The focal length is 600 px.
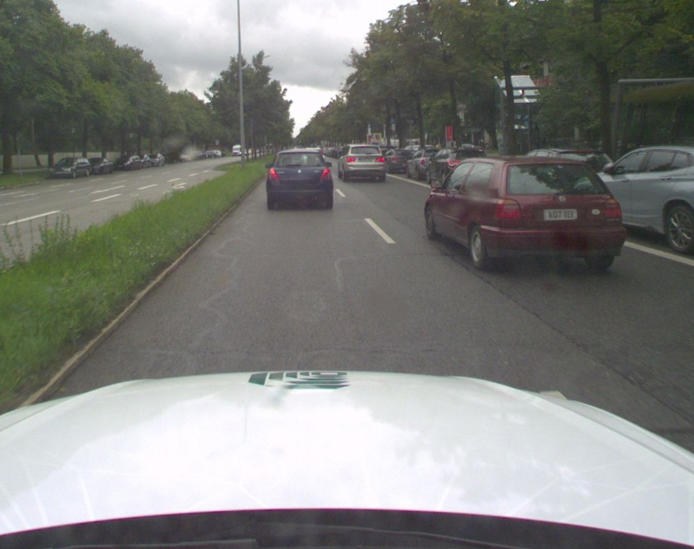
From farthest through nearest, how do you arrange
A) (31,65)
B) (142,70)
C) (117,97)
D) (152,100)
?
(142,70)
(152,100)
(117,97)
(31,65)

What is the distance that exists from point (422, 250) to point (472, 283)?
2131 mm

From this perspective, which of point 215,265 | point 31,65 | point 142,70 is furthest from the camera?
point 142,70

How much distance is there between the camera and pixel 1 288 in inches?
179

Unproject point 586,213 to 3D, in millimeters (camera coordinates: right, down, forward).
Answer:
(2506, -673, 6667)

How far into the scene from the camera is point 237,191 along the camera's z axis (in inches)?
667

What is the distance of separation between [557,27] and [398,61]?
2224 centimetres

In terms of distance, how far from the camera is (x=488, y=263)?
7.37 m

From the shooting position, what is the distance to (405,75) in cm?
3189

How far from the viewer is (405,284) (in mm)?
6829

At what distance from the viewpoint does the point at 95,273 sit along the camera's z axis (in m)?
5.47

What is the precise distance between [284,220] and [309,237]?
2.27 metres

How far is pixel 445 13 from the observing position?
20.9 m

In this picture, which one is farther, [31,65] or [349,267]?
[31,65]

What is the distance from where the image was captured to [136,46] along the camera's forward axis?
216ft

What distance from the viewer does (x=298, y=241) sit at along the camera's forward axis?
31.9ft

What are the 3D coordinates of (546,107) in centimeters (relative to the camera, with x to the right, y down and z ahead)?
(1436, -1195, 4372)

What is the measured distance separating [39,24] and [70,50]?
16.9 feet

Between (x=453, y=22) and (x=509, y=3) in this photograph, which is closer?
(x=509, y=3)

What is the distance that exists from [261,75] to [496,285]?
4700cm

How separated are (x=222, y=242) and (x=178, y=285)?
2.69 metres

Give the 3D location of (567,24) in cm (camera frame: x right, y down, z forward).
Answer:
(596, -666, 1596)

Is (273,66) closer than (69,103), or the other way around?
(69,103)
